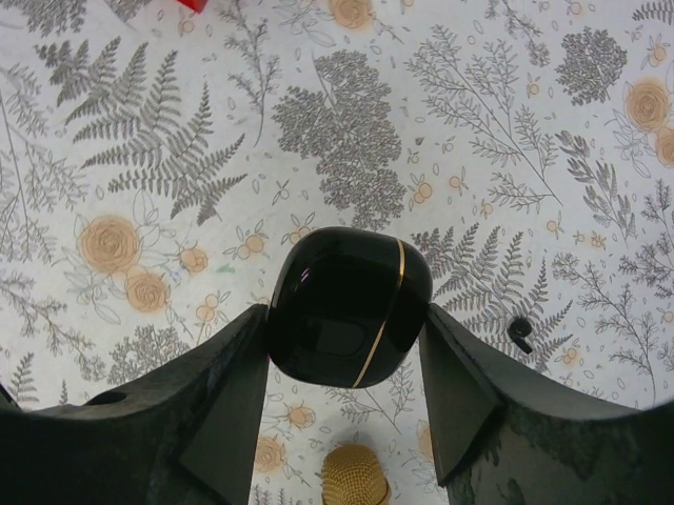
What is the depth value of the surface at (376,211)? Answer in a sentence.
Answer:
Seen from the camera, the surface at (376,211) lies at a depth of 34 centimetres.
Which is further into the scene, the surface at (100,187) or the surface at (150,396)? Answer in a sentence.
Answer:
When the surface at (100,187) and the surface at (150,396) are compared by camera distance, the farther is the surface at (100,187).
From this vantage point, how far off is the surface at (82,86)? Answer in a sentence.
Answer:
The estimated depth of the surface at (82,86) from the camera is 31 centimetres.
